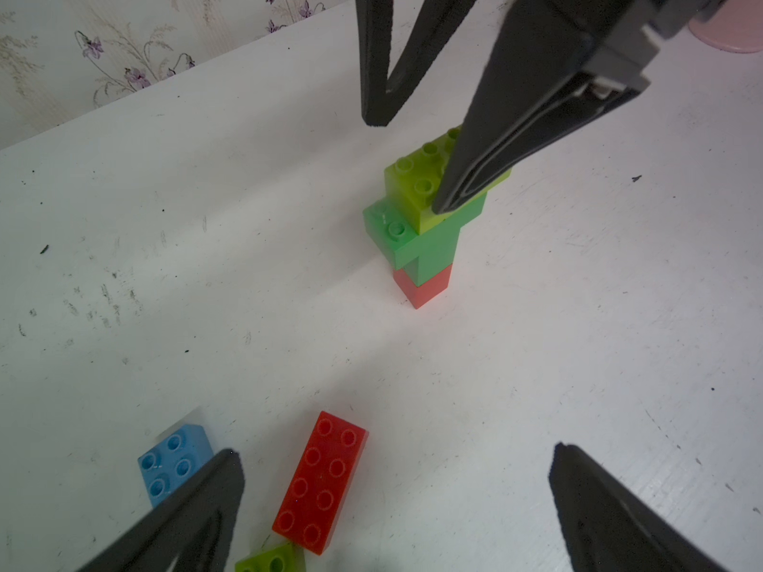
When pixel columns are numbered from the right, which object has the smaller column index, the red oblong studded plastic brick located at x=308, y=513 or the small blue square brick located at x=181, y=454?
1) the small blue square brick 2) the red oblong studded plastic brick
2)
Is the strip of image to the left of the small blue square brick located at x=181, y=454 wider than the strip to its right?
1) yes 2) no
2)
